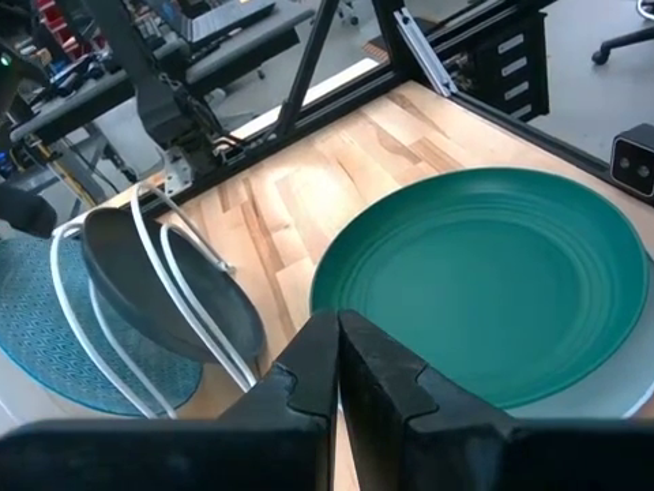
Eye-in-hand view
Q1. How far forward until the jaws are level with the blue patterned plate near (15, 298) (centimetres)? Roughly is fine. Use a full sentence.
A1. Ignoring sideways offset, the blue patterned plate near (15, 298) is ahead of the fingertips along the gripper's axis by 21 cm.

Q2. fingertips to the teal plate near (488, 263), forward component along the gripper's pointing direction only (centimetres)? Roughly is fine. Use a full sentence.
A2. Along where the gripper points, the separation between its tips and the teal plate near (488, 263) is 26 cm.

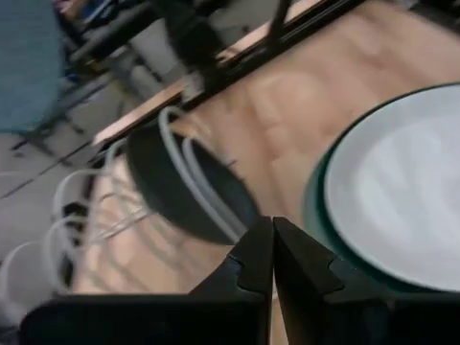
Q3. How far forward until the jaws are level with the pale plate near (436, 181) (centimetres)? Roughly is fine. Use a full sentence.
A3. Ignoring sideways offset, the pale plate near (436, 181) is ahead of the fingertips along the gripper's axis by 21 cm.

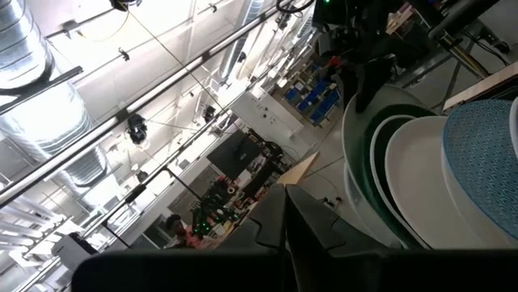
Q4. How far forward until the jaws are level with the blue patterned plate near (479, 150) (centimetres)? Roughly is fine. Use a full sentence.
A4. Ignoring sideways offset, the blue patterned plate near (479, 150) is ahead of the fingertips along the gripper's axis by 18 cm.

